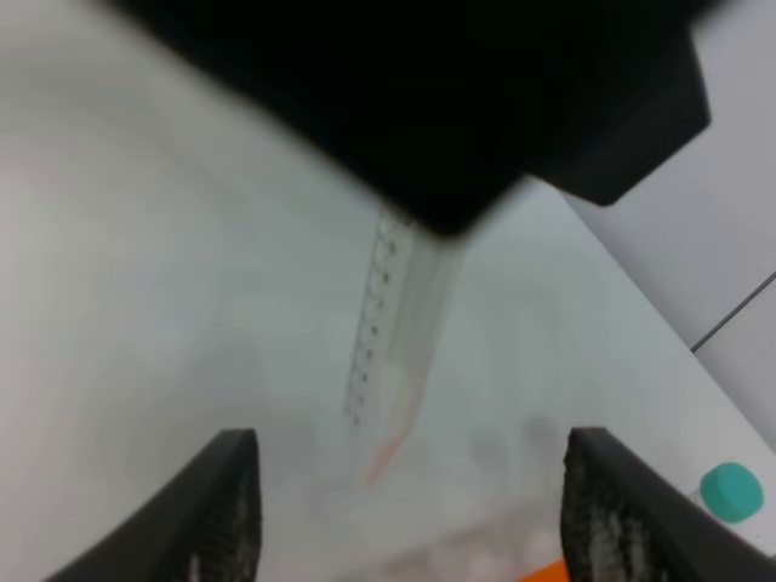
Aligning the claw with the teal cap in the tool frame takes 12.6 centimetres to the right and 9.9 centimetres down.
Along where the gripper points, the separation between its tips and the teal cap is 12.0 centimetres.
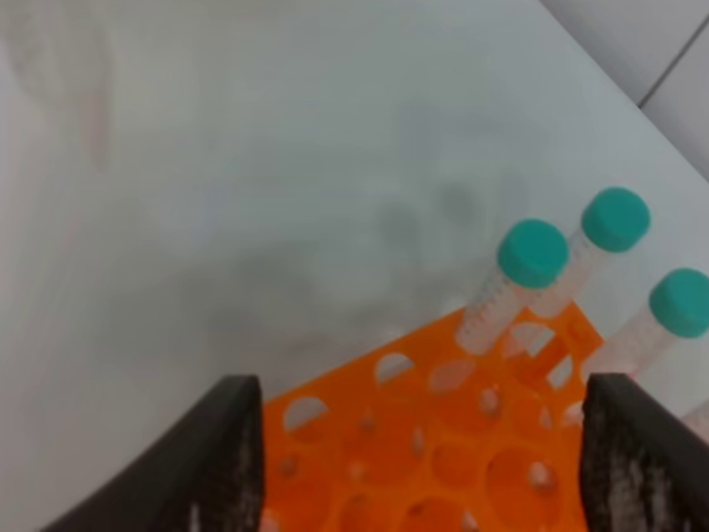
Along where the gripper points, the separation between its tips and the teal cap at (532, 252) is 10.8 centimetres.
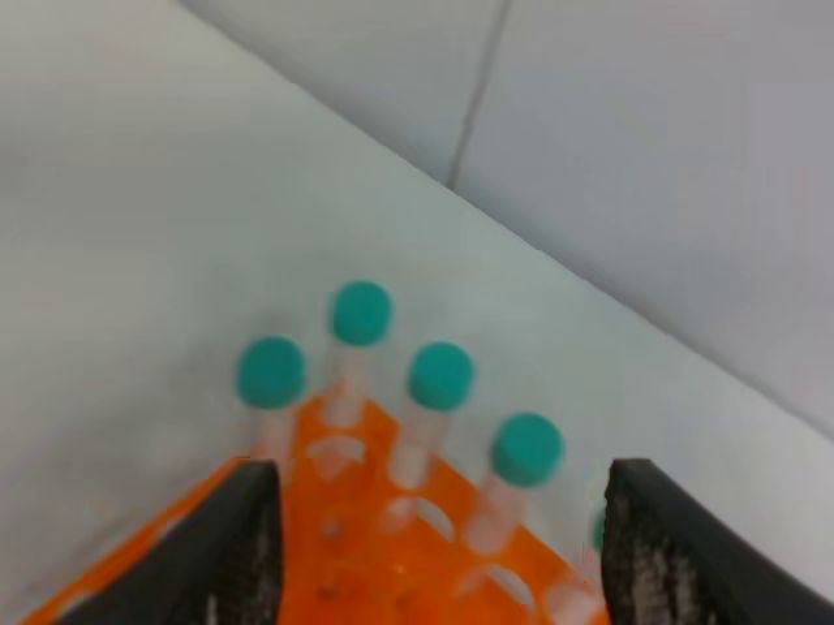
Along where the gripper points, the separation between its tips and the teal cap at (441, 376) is 11.2 centimetres.
